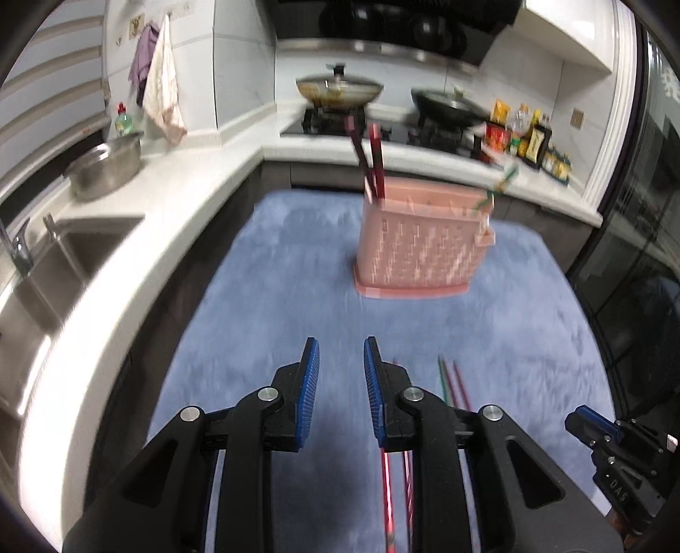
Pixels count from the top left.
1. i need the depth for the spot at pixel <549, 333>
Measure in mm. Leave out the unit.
334
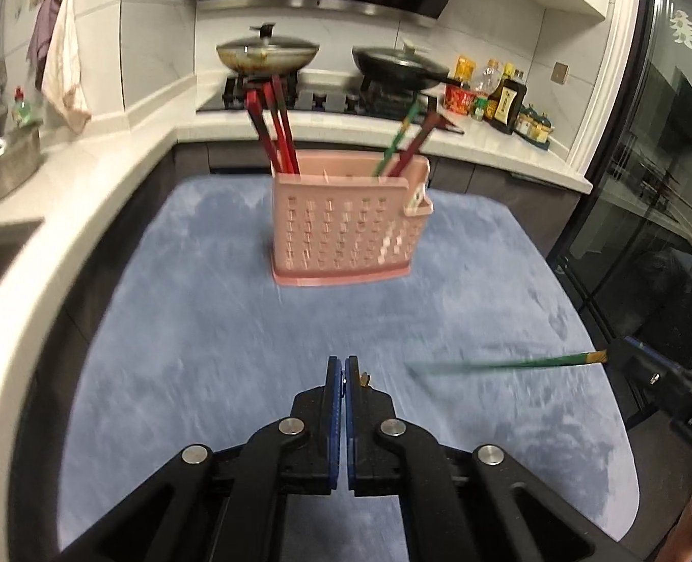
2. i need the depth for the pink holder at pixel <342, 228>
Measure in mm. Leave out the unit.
338
